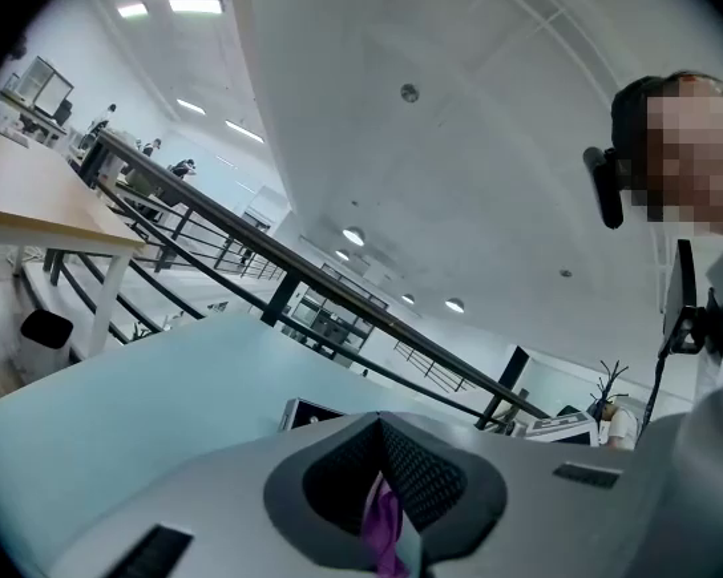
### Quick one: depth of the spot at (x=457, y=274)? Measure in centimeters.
approx. 431.7cm

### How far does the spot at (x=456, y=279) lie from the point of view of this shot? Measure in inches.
approx. 177.7in

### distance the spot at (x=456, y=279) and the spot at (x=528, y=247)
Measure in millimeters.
approx. 2052mm

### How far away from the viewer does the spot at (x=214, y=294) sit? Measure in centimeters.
approx. 308.6cm

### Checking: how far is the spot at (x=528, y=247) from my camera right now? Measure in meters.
approx. 2.536m

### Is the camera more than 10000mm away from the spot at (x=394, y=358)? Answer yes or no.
no

